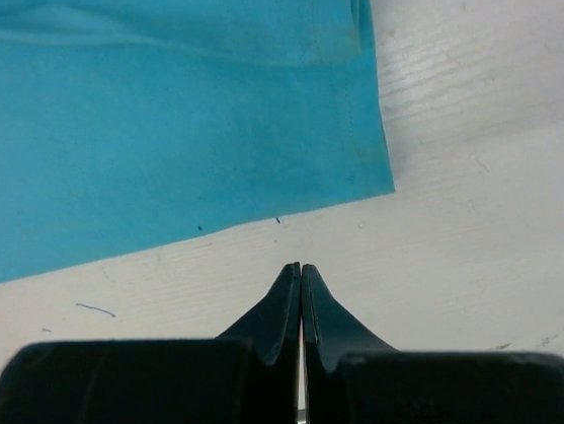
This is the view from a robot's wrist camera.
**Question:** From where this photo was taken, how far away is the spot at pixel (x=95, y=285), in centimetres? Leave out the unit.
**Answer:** 24.1

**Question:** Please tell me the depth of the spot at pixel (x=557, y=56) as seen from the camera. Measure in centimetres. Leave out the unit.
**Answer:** 15.4

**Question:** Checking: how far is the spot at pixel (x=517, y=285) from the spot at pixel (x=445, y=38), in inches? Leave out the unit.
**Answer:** 5.7

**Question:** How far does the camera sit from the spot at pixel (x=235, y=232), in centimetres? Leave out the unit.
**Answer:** 21.3

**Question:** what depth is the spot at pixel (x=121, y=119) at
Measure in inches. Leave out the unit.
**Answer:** 7.2

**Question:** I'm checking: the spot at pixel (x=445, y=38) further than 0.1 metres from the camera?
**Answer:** yes

